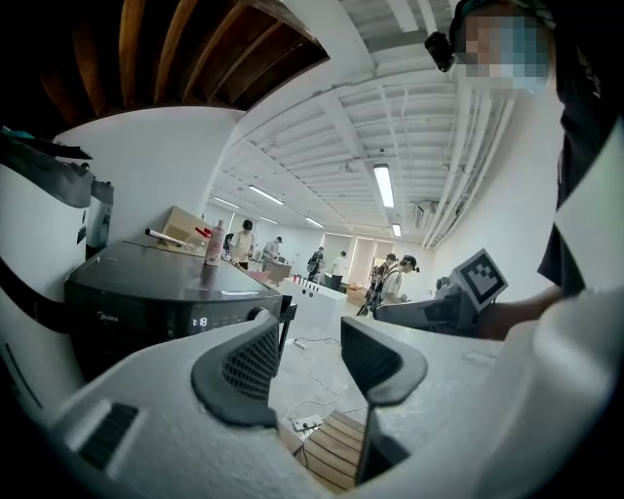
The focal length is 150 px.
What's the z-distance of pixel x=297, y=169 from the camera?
283 cm
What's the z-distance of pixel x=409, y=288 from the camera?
390 cm
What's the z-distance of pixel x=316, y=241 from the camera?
544 cm
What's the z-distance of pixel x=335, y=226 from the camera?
528 cm
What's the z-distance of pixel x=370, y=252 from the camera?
491 cm
